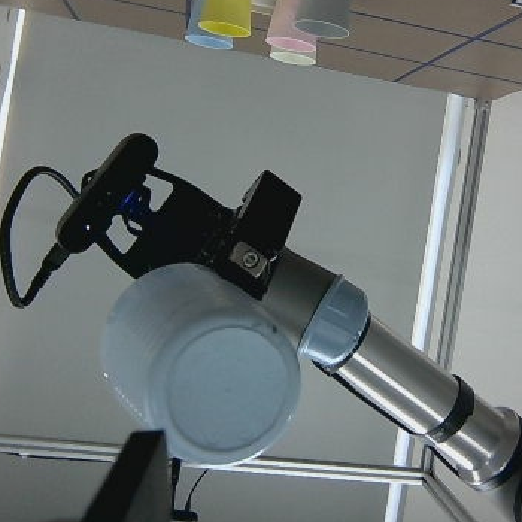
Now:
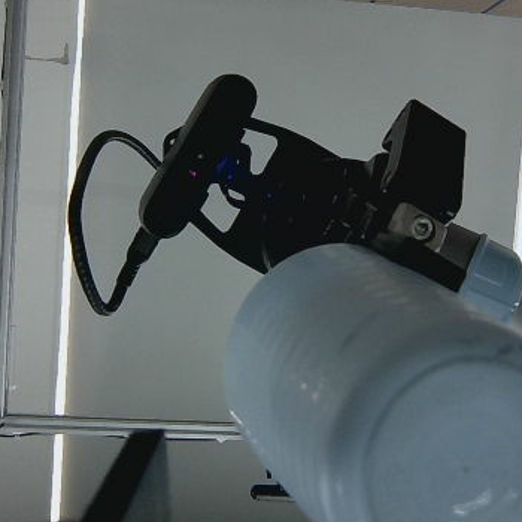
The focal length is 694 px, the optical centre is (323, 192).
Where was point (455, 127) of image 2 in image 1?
[292, 190]
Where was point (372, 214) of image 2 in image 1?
[220, 247]
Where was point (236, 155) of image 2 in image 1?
[138, 195]
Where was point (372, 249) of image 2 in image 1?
[212, 270]
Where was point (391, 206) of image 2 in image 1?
[233, 243]
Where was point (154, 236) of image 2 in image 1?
[65, 250]
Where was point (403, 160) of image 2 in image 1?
[247, 211]
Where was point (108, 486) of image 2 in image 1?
on the gripper
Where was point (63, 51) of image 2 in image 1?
out of view
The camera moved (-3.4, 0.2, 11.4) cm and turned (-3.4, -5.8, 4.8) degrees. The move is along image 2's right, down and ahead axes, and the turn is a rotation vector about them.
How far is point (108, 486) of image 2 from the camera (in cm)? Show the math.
In image 1: it moves with the camera, so can't triangulate
Depth ≈ 12.1 cm
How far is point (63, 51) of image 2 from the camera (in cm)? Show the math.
In image 1: out of view, so can't triangulate
Depth ≈ 240.4 cm
